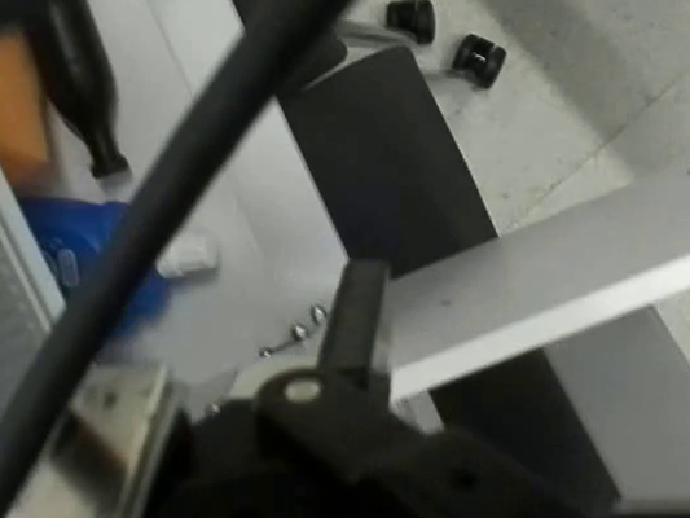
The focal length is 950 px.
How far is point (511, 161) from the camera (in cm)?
109.9
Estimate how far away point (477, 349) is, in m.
0.298
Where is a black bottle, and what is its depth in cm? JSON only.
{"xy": [64, 38], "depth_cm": 44.3}
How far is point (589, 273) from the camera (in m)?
0.320
